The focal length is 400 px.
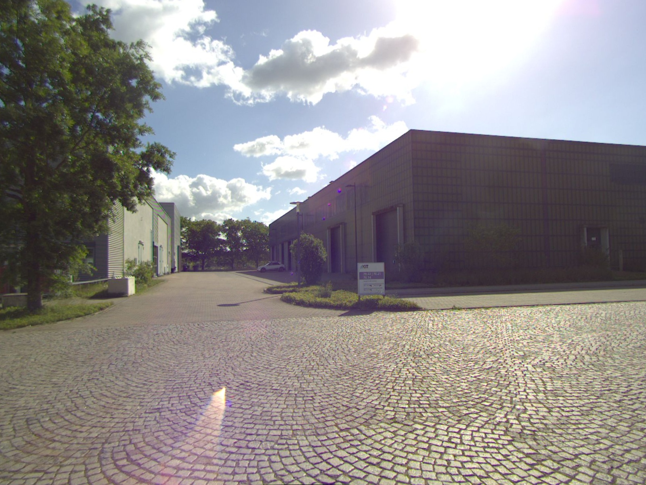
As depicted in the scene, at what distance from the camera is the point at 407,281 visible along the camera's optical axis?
67.0 ft

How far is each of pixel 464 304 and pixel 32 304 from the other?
12925 mm

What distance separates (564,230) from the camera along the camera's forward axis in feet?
106

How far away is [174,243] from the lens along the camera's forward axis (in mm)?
70163

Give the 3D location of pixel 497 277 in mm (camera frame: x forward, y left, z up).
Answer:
(21970, -9454, -1805)

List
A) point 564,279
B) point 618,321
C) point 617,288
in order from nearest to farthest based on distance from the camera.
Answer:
point 618,321
point 617,288
point 564,279

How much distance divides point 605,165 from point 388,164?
59.7 feet

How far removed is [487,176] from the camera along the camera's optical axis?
30678 mm

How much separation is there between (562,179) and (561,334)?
29584 millimetres

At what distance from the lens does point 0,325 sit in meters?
9.19

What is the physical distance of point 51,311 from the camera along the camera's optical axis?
1099 cm

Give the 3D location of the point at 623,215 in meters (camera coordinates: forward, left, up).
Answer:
(34.19, -24.91, 2.15)

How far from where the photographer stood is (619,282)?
64.3ft

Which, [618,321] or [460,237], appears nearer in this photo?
[618,321]

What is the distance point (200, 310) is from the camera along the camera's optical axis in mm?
11540

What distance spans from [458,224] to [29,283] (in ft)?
85.7

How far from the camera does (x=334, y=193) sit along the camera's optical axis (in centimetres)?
4553

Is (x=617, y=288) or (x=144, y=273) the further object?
(x=144, y=273)

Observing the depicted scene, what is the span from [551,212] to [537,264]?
20.5 feet

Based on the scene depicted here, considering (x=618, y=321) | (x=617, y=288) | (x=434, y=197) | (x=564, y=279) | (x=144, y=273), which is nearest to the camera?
(x=618, y=321)

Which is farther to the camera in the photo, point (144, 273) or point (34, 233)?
point (144, 273)

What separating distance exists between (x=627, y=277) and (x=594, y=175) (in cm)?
1367

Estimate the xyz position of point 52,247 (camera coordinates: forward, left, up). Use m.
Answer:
(11.70, 8.20, -0.15)
